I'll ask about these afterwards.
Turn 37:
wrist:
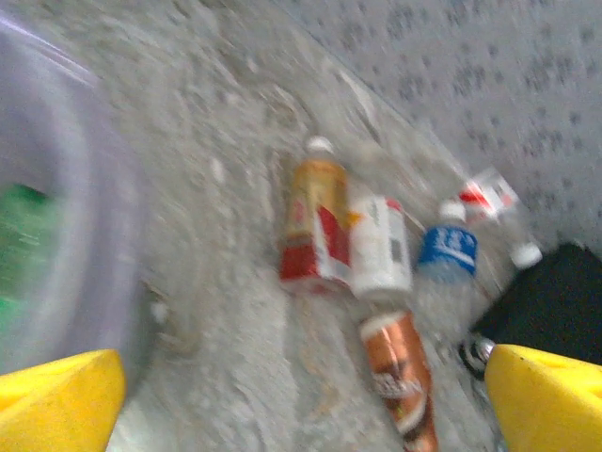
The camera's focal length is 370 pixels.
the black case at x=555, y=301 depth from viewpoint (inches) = 15.8
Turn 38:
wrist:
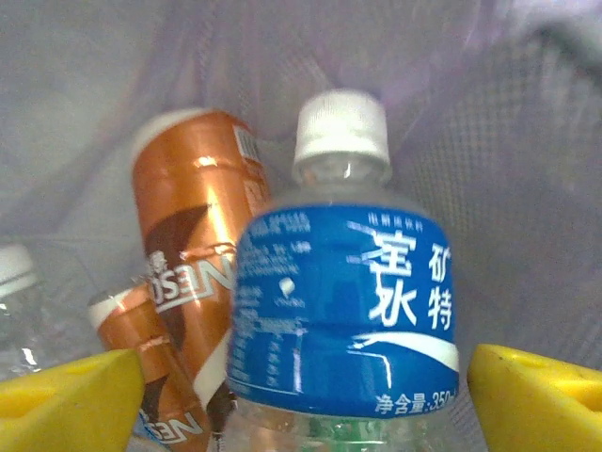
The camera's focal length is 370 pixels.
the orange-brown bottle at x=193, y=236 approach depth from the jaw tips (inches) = 1.8
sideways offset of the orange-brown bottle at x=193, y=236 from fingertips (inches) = 1.5 to the left
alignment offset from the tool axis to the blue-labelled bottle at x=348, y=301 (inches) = 0.3 to the right, 1.0 up
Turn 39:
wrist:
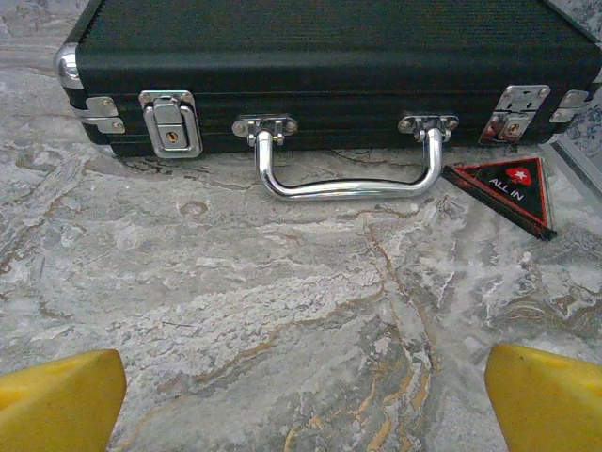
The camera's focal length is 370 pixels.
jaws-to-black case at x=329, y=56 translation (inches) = 0.5 to the right, 2.8 up, 5.4 forward
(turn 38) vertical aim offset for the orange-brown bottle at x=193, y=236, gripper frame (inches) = 0.6 up
